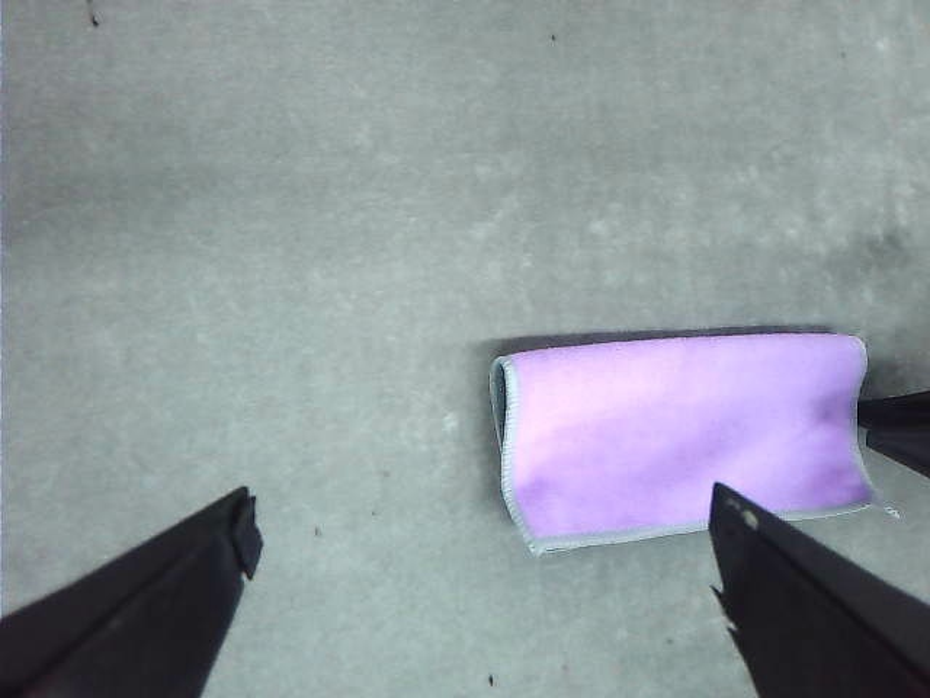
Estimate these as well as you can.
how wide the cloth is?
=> 0.116 m
